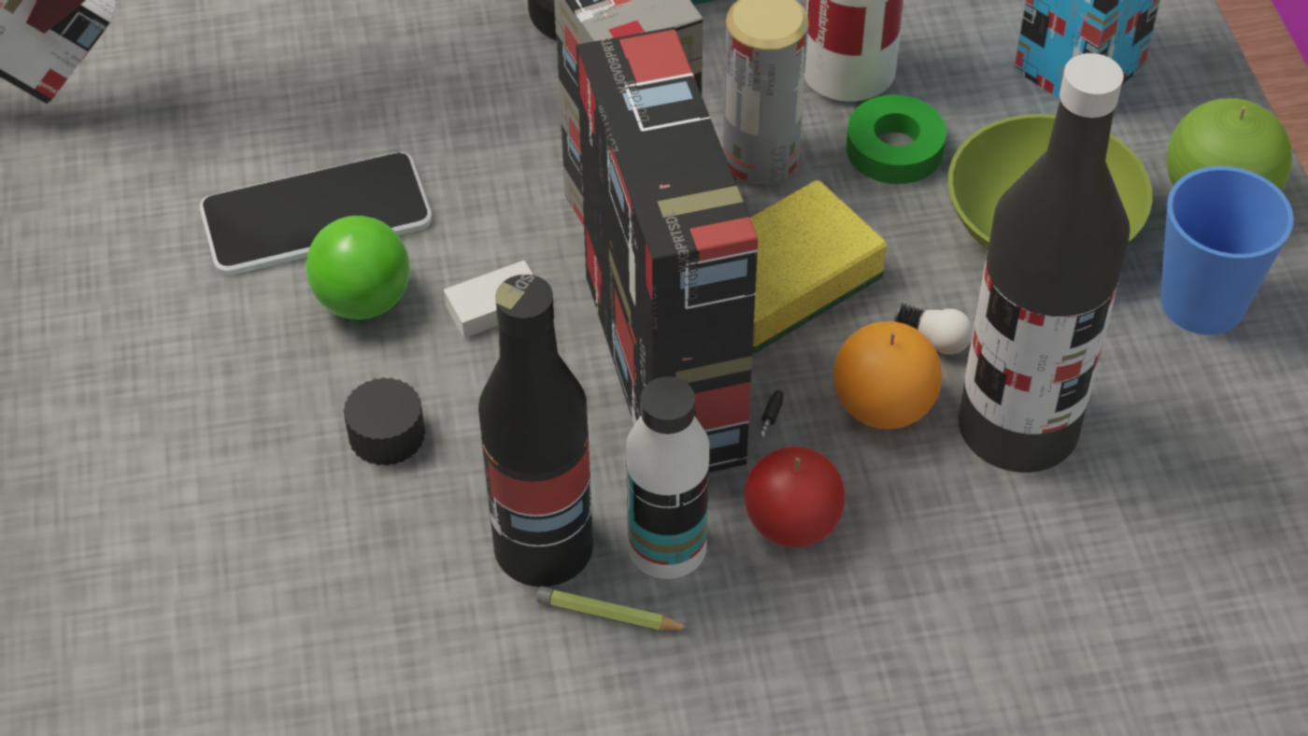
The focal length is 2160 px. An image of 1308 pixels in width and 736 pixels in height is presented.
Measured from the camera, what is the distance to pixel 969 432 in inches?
52.54

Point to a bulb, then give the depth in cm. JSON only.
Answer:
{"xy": [938, 327], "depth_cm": 137.1}

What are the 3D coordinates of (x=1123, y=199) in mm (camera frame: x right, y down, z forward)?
(314, -113, 1446)

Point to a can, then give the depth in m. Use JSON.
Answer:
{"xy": [764, 89], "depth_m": 1.407}

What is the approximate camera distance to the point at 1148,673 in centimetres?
124.2

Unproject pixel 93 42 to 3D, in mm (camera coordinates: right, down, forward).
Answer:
(-380, -221, 1464)

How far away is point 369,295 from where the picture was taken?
1368 mm

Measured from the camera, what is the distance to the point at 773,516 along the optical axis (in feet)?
4.141

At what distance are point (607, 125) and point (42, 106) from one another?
20.25 inches

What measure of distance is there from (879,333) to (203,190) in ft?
1.594

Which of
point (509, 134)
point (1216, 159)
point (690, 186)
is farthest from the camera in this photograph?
point (509, 134)

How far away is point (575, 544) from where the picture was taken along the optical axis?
49.61 inches

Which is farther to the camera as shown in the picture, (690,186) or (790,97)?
(790,97)

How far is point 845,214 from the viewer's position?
141.9cm

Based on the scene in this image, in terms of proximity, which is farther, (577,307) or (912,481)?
(577,307)

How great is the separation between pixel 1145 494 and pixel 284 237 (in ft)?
1.919

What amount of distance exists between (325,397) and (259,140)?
0.237 metres

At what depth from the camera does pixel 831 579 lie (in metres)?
1.283

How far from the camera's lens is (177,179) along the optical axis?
1.488 m
